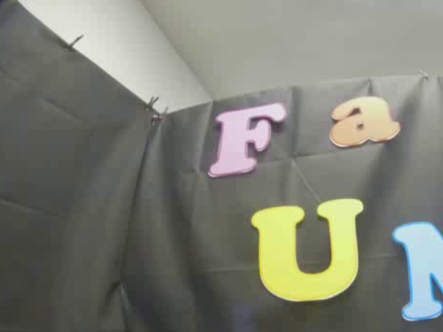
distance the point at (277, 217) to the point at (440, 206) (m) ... 0.55
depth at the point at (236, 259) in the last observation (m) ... 0.98
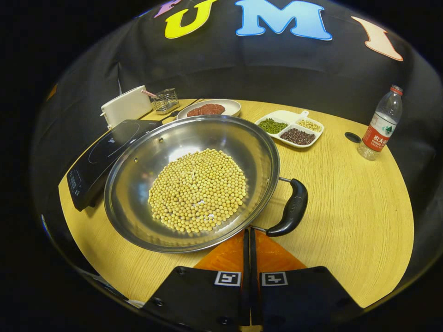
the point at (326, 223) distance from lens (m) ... 0.16
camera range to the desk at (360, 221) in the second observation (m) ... 0.14
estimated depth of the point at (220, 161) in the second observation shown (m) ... 0.26
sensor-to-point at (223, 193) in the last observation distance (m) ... 0.22
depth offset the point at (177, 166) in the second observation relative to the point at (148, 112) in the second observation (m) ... -0.37
